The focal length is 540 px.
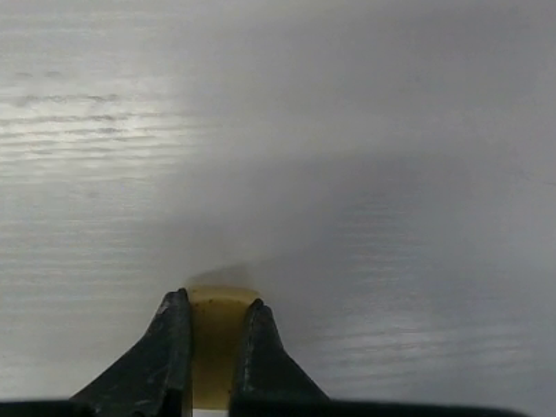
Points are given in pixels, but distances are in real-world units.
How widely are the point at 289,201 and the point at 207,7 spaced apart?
0.184 feet

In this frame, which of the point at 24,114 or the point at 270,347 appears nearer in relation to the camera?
the point at 270,347

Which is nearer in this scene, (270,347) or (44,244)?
(270,347)

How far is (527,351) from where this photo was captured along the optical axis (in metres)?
0.170

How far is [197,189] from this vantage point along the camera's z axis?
0.152 m

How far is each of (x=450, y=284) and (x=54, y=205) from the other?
0.118 m

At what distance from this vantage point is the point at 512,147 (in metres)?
0.159

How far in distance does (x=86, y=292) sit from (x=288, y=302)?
0.196 feet

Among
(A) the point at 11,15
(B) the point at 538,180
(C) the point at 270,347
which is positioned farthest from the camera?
(B) the point at 538,180

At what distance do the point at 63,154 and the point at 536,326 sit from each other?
15.0 cm

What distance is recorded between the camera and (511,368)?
0.171 m

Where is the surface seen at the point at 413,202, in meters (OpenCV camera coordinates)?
(0.039, -0.001, 0.159)

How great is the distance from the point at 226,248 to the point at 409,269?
0.055 m

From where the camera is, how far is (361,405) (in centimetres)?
3.4

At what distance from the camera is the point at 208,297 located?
0.460ft

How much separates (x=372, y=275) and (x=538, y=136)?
61 mm

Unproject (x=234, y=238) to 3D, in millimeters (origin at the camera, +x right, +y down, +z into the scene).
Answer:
(-13, 9, 156)

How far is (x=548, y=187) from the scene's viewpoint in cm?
16.2

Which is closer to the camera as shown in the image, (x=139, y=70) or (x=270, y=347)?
(x=270, y=347)

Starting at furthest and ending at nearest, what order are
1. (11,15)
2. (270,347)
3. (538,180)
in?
1. (538,180)
2. (11,15)
3. (270,347)

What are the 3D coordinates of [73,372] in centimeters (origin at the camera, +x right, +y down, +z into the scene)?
(-6.2, 5.0, 15.8)

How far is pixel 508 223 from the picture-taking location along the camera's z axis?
0.533 ft

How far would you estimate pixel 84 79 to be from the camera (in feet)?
0.474
